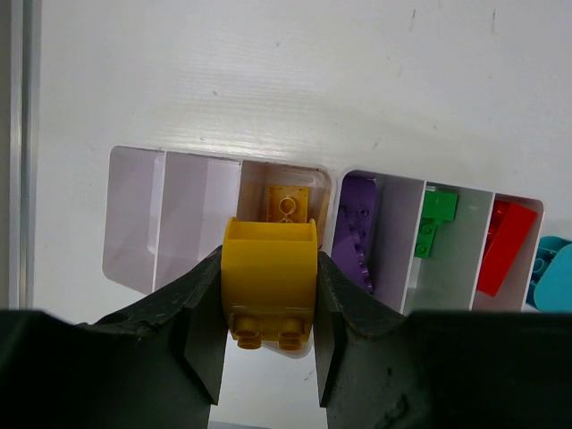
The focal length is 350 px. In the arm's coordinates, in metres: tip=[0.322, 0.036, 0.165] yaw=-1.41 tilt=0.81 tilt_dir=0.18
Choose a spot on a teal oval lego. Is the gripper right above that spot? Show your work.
Teal oval lego: at (552, 292)
Spot straight below the gripper: (271, 256)
Error right in the image ≈ 0.213 m
Error up in the image ≈ -0.049 m
Image right, in the arm's axes = (cos(yaw), sin(yaw)) = (cos(-1.41), sin(-1.41)) = (0.160, -0.987)
Image up, in the arm's axes = (-sin(yaw), cos(yaw)) = (0.987, 0.160)
Move = error right × image right + error up × image up = 0.213 × (0.160, -0.987) + (-0.049) × (0.987, 0.160) = (-0.014, -0.218) m
Goal = tip + move = (0.322, 0.036) + (-0.014, -0.218) = (0.308, -0.182) m
Length of the move = √((-0.014)² + (-0.218)²) = 0.218 m
Lined up (within 0.02 m)? 0.218 ≥ 0.02, so no
